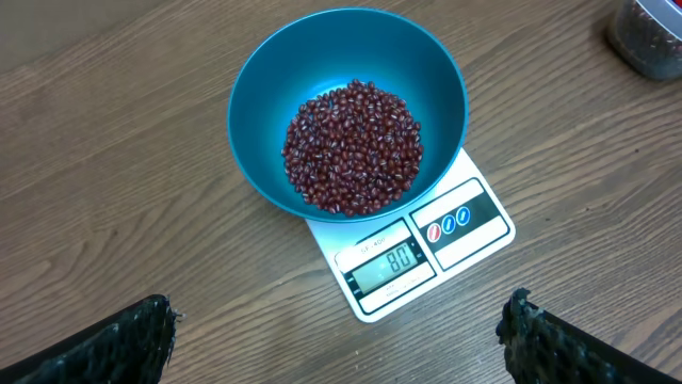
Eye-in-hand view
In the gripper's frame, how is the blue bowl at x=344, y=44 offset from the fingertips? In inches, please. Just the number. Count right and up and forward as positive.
(+0.1, +2.2, +9.5)
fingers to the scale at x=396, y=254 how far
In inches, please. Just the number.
7.8
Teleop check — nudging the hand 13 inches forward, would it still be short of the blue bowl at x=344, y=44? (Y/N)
N.
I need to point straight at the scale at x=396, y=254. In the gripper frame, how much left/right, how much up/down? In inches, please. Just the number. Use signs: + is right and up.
(+1.8, -4.0)
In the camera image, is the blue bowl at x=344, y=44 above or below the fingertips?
Above.
